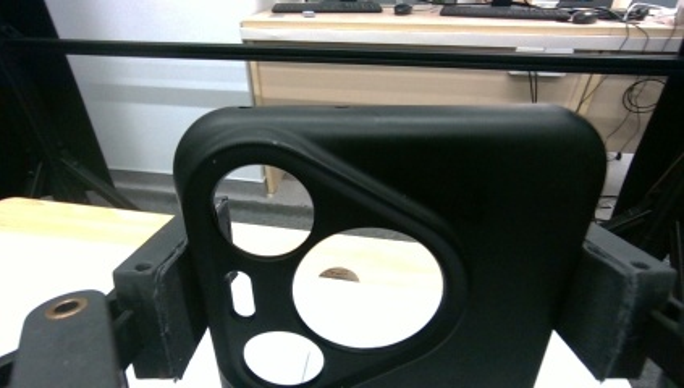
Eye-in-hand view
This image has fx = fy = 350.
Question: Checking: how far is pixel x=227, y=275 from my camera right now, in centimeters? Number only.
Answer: 7.5

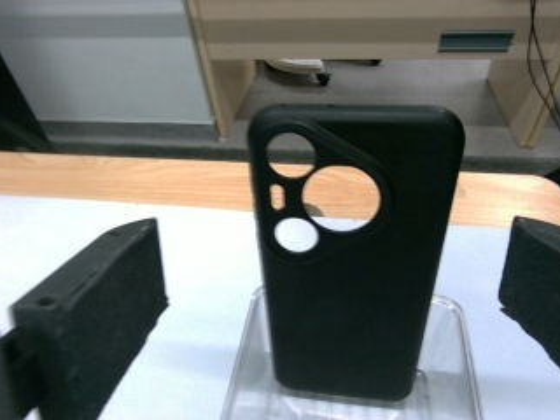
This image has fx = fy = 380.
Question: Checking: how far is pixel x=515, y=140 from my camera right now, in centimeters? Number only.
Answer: 138.7

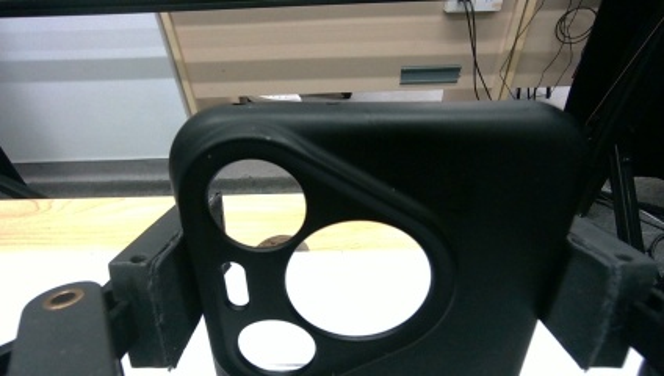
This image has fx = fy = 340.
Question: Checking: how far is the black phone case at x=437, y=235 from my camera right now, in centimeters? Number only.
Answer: 7.0

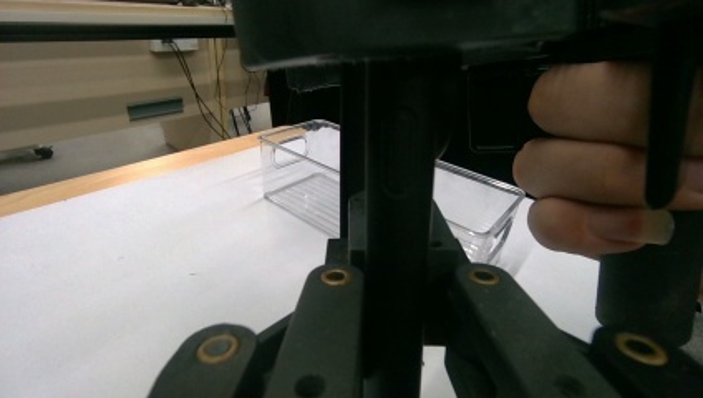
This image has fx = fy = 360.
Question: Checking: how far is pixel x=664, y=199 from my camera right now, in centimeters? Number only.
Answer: 6.9

